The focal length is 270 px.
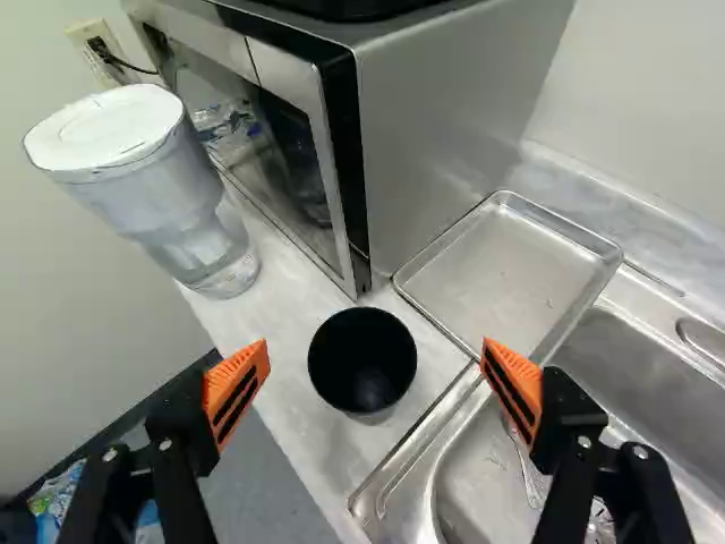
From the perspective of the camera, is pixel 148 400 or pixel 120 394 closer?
pixel 120 394

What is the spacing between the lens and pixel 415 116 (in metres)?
0.234

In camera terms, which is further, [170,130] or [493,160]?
[493,160]

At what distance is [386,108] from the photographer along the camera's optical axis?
0.206 meters

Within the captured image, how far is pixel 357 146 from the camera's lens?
0.210 meters

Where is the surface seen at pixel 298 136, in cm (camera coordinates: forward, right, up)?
(22.4, -6.1, 12.3)

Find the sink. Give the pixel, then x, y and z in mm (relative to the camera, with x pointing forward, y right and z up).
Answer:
(623, 367), at (436, 414, -137)

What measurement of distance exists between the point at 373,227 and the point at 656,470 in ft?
0.863

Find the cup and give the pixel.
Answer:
(363, 365)

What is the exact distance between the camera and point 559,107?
16.91 inches

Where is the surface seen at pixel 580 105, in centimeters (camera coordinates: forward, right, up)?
(40.8, 32.4, 27.7)

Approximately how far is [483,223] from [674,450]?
0.500 m

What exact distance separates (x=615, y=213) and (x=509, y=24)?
358mm

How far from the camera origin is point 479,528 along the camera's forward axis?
43.3 centimetres

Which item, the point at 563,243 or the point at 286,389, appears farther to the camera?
the point at 563,243

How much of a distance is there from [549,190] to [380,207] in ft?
1.286

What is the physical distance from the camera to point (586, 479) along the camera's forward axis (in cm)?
9.0

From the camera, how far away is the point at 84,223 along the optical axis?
635mm

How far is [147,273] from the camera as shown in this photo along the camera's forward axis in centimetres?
81.8
